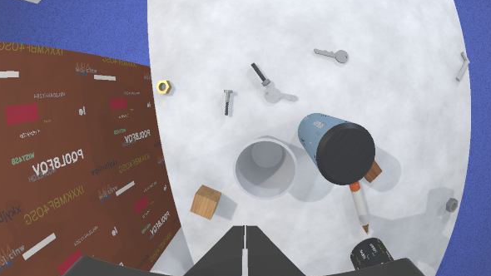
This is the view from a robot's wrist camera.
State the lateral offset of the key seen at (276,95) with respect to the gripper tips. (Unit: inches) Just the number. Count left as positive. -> -1.6
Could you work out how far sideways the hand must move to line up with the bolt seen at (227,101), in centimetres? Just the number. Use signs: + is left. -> +2.4
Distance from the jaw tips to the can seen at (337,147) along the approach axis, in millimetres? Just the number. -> 45
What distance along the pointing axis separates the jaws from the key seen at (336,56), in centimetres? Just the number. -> 16.7
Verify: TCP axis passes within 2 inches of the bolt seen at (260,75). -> No.
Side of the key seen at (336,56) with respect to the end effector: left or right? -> right
